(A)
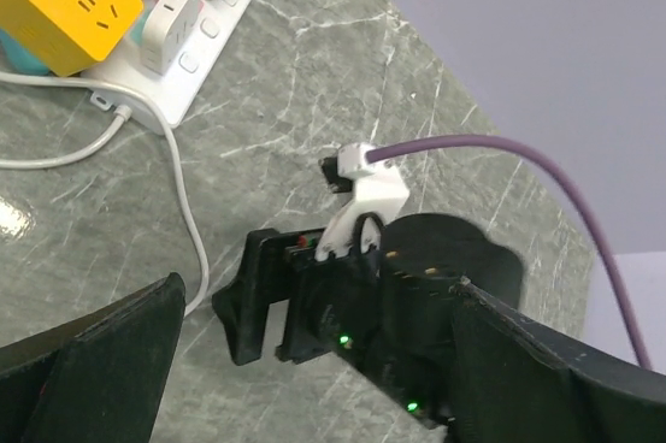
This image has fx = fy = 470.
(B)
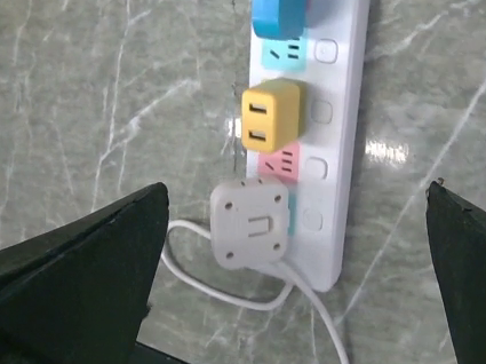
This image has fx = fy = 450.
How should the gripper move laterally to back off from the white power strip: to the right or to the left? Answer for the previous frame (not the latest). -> Right
